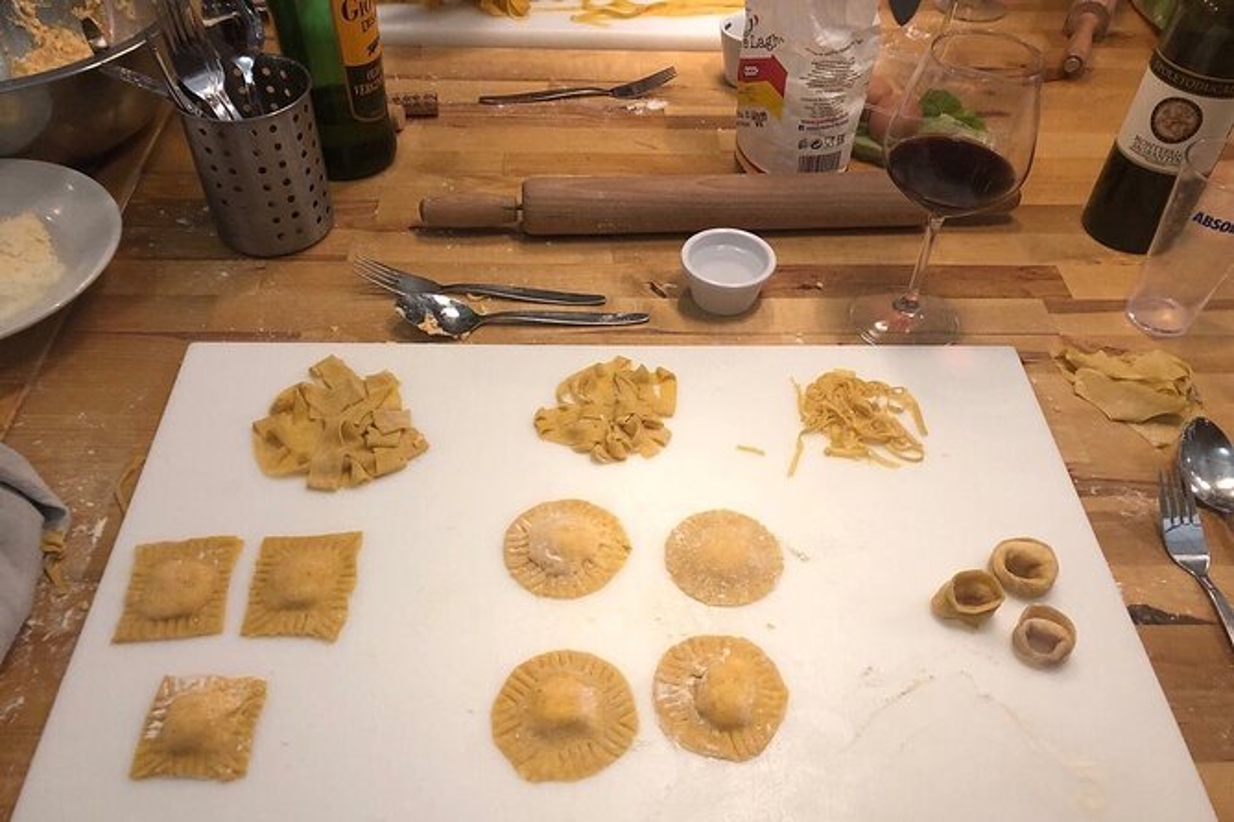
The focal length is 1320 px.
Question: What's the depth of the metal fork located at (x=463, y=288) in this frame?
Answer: I'd say 0.954 m.

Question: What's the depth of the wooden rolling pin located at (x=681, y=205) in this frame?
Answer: I'd say 0.985 m.

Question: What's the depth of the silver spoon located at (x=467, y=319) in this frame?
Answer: I'd say 0.927 m.

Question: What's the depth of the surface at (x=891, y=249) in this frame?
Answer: I'd say 1.009 m.

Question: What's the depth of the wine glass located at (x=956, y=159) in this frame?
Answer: I'd say 0.845 m.

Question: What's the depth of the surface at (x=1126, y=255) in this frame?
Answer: I'd say 1.005 m.

